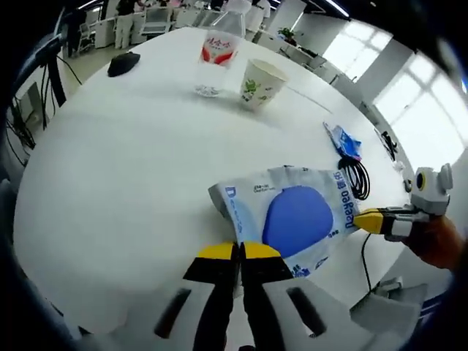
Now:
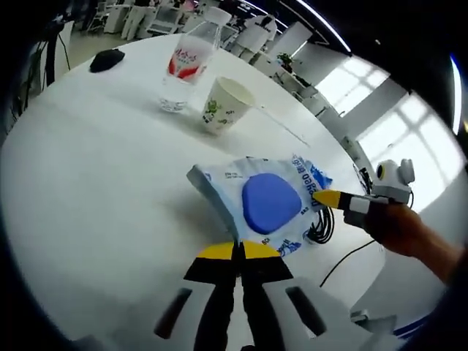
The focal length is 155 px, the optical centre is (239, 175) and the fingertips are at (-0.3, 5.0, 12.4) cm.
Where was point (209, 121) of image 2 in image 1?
[249, 99]
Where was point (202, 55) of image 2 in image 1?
[234, 41]
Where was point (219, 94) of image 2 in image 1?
[256, 74]
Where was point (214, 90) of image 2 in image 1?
[249, 71]
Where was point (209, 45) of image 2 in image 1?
[237, 32]
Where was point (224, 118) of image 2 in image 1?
[263, 95]
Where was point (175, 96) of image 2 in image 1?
[211, 81]
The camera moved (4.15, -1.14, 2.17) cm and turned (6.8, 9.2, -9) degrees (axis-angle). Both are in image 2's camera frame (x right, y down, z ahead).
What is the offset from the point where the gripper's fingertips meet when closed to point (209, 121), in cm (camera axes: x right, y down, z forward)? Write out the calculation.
Match in image 1: (249, 99)
Lens distortion: too large to triangulate
Depth ≈ 22.9 cm
Right of the camera ≈ -4.6 cm
Down from the camera ≈ -8.5 cm
Offset = (right, down, depth) - fingertips = (-4.6, -8.5, 22.9) - (-0.3, 5.0, 12.4) = (-4.3, -13.5, 10.5) cm
If I closed now, would that point be between the fingertips? no
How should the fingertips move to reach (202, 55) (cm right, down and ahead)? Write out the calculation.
Match in image 1: (234, 41)
Lens distortion: too large to triangulate
Depth ≈ 15.2 cm
Right of the camera ≈ -4.7 cm
Down from the camera ≈ -15.4 cm
Offset = (right, down, depth) - fingertips = (-4.7, -15.4, 15.2) - (-0.3, 5.0, 12.4) = (-4.4, -20.4, 2.8) cm
If I closed now, would that point be between the fingertips? no
